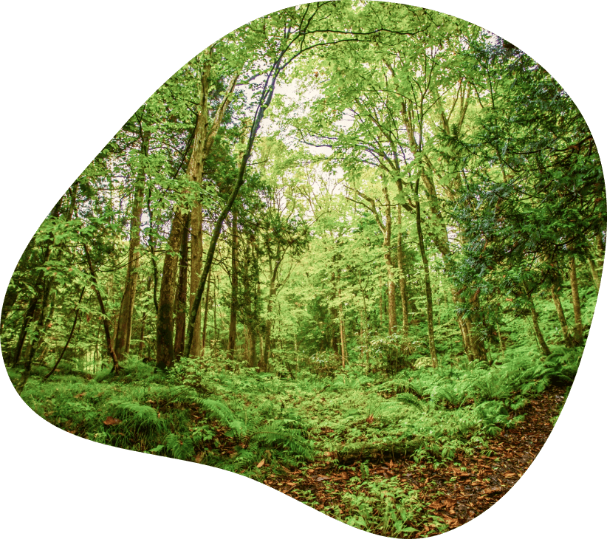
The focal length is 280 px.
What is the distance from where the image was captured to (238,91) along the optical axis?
2.40m

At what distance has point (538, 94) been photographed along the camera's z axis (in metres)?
1.88

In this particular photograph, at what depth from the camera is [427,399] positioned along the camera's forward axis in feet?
8.49

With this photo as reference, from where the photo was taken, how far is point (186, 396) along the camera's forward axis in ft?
7.49

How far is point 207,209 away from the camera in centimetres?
257

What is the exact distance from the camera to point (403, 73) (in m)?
2.94

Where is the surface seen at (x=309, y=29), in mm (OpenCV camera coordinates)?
(51, -1937, 2291)

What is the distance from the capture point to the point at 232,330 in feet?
9.70

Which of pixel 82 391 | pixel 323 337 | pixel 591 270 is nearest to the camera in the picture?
pixel 591 270

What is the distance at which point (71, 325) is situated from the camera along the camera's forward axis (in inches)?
85.7

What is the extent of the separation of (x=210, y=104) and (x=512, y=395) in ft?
10.9

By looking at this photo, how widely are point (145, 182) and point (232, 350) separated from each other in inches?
67.3

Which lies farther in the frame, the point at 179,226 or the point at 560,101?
the point at 179,226

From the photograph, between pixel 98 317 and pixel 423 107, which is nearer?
pixel 98 317

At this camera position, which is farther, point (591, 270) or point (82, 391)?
point (82, 391)

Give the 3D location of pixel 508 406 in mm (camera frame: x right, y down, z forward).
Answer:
(1494, 998, 2072)

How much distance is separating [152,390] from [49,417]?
0.73 meters

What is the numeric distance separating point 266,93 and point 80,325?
2.37m

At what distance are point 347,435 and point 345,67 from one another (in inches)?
128

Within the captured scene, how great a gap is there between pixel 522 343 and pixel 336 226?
1915 mm

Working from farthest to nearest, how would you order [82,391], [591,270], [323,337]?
[323,337], [82,391], [591,270]

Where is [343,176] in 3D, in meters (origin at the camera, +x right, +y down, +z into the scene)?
(0.50, -1.17, 3.55)

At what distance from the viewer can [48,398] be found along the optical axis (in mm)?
2109
